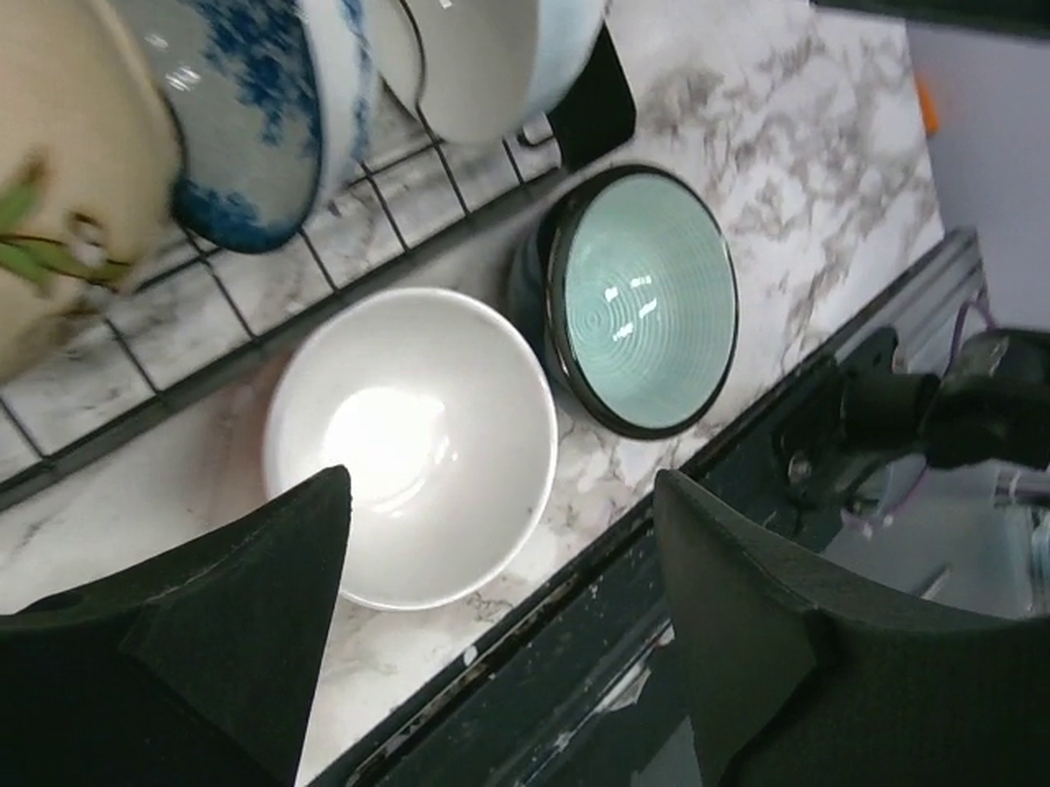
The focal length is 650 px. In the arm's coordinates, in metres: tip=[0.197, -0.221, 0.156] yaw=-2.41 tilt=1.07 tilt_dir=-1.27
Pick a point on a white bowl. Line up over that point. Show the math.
White bowl: at (409, 443)
Going straight down, the gripper lands at: (309, 461)
Error right in the picture ≈ 0.048 m
Error up in the picture ≈ 0.007 m
Picture right, in the arm's axes = (cos(yaw), sin(yaw)) = (cos(-2.41), sin(-2.41)) = (-0.744, -0.668)
Picture up, in the arm's axes = (-sin(yaw), cos(yaw)) = (0.668, -0.744)
Move = error right × picture right + error up × picture up = 0.048 × (-0.744, -0.668) + 0.007 × (0.668, -0.744) = (-0.031, -0.037) m
Goal = tip + move = (0.197, -0.221) + (-0.031, -0.037) = (0.166, -0.258) m
Length of the move = √((-0.031)² + (-0.037)²) = 0.048 m
Already lined up (within 0.02 m)? 0.048 ≥ 0.02, so no
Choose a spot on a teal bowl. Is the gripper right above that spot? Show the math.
Teal bowl: at (645, 295)
Going straight down, the gripper lands at: (309, 461)
Error right in the picture ≈ 0.153 m
Error up in the picture ≈ 0.079 m
Picture right, in the arm's axes = (cos(yaw), sin(yaw)) = (cos(-2.41), sin(-2.41)) = (-0.744, -0.668)
Picture up, in the arm's axes = (-sin(yaw), cos(yaw)) = (0.668, -0.744)
Move = error right × picture right + error up × picture up = 0.153 × (-0.744, -0.668) + 0.079 × (0.668, -0.744) = (-0.061, -0.161) m
Goal = tip + move = (0.197, -0.221) + (-0.061, -0.161) = (0.136, -0.382) m
Length of the move = √((-0.061)² + (-0.161)²) = 0.172 m
Lined up (within 0.02 m)? 0.172 ≥ 0.02, so no
